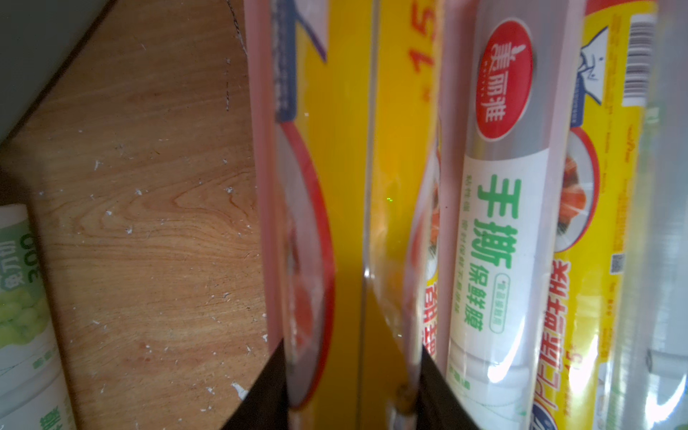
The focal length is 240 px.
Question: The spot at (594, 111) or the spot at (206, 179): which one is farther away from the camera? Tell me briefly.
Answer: Farther: the spot at (206, 179)

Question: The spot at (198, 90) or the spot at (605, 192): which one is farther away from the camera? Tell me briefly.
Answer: Farther: the spot at (198, 90)

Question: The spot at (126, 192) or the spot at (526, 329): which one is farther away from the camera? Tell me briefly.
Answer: Farther: the spot at (126, 192)

